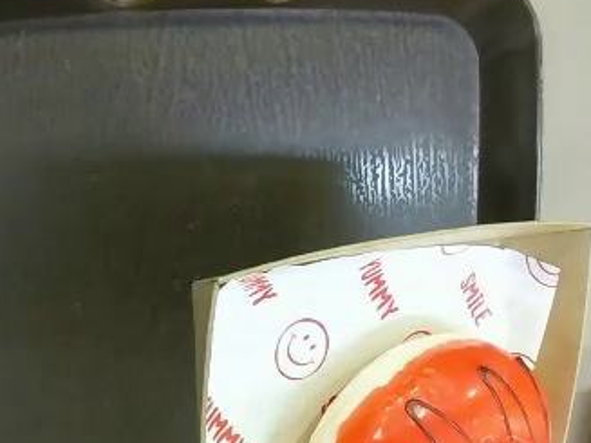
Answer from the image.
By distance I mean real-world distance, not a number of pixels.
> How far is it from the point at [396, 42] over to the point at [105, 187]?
0.144 metres
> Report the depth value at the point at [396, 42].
0.290 metres
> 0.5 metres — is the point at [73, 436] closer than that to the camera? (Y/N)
Y
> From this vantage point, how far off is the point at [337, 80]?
0.286 metres
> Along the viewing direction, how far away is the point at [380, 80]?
0.290 metres
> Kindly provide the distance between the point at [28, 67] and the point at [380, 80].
0.152 metres
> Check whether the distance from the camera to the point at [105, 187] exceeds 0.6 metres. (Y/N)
N
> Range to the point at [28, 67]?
0.251 metres
